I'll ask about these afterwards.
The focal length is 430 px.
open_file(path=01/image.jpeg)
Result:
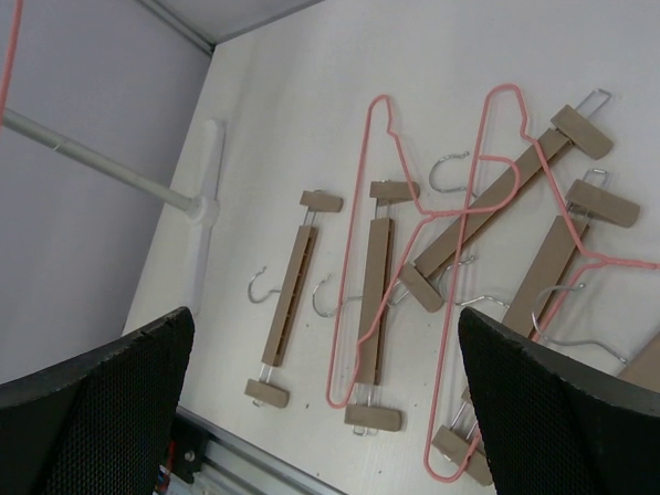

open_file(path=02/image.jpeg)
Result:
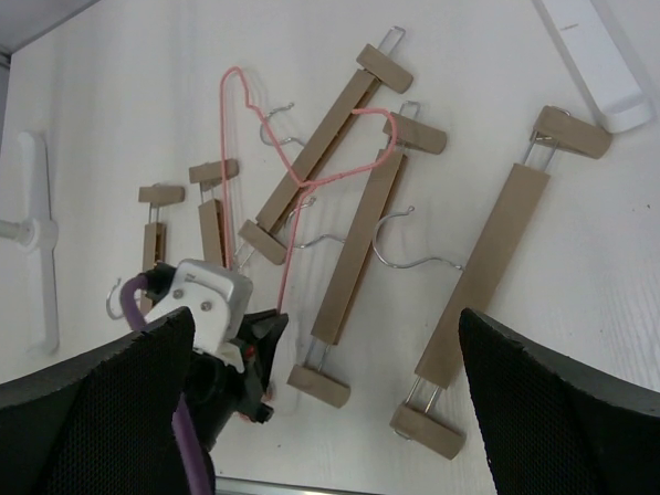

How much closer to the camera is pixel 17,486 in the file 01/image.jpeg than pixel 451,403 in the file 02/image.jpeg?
11.1 inches
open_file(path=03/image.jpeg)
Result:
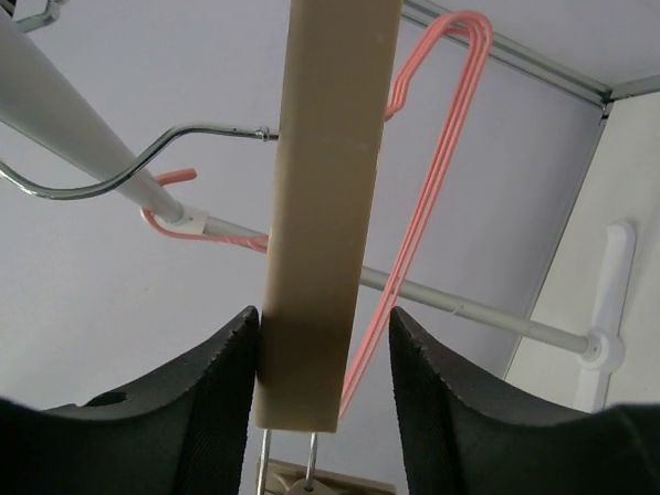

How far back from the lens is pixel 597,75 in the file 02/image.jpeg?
12.8 inches
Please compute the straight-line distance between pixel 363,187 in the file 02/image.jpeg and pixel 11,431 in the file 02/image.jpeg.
14.8 inches
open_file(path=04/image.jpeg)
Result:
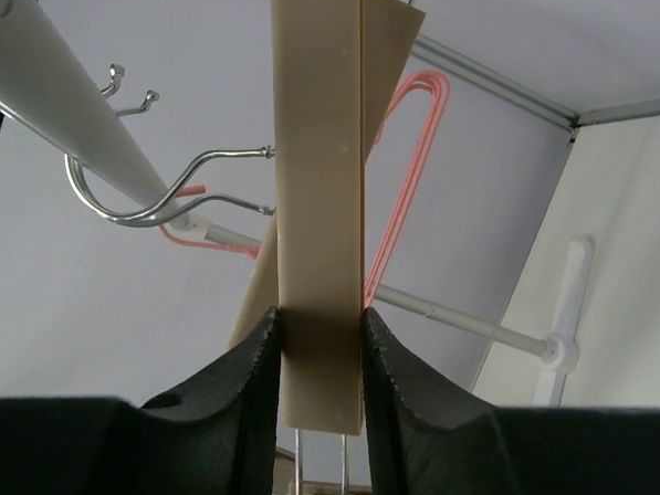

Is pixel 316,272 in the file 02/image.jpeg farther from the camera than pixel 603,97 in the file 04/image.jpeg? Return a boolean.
false
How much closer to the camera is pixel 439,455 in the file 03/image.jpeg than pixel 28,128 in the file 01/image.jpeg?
17.6 inches
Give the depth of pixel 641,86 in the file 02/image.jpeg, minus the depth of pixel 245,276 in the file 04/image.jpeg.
-18.1 inches
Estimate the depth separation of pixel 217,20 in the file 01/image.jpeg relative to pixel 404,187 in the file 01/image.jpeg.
16.3 inches
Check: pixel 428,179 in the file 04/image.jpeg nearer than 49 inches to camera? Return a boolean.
true
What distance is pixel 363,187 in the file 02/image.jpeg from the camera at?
16.6 inches
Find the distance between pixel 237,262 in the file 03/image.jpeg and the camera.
28.5 inches
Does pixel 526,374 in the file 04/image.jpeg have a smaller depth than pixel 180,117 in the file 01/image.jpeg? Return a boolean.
true
